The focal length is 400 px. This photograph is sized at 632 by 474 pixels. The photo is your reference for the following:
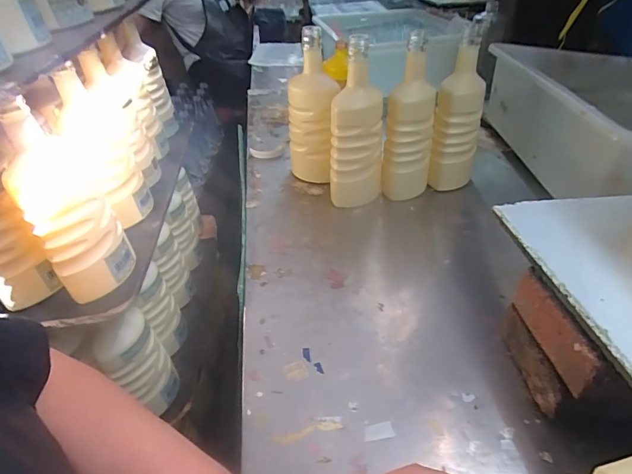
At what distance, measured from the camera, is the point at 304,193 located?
729 mm

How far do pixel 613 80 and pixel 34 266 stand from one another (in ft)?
3.296

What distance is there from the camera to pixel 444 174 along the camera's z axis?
0.708 m

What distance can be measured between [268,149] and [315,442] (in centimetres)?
60.2

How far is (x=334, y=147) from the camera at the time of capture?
62.6cm

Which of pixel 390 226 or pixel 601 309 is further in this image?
pixel 390 226

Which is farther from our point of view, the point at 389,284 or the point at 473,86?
the point at 473,86

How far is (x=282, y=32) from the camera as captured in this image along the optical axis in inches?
53.84

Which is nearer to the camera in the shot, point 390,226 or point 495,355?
point 495,355

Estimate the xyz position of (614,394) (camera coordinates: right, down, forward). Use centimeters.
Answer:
(24.0, 12.7, 32.5)

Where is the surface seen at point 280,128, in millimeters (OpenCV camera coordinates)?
(-80, -248, 921)

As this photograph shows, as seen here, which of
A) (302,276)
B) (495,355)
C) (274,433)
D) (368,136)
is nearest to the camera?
(274,433)

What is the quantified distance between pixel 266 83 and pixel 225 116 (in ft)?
1.351

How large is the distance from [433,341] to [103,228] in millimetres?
409

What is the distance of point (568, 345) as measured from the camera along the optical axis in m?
0.346

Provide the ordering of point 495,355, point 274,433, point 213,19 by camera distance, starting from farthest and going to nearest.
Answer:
point 213,19 → point 495,355 → point 274,433

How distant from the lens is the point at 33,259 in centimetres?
48.0

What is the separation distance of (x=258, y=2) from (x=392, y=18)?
0.544 meters

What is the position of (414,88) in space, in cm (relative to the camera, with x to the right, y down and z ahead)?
(14.6, -21.9, 59.7)

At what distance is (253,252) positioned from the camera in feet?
1.950

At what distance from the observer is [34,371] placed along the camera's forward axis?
28.8 cm

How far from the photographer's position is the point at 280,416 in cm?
39.5

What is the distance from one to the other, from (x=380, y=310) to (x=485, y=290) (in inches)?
5.57
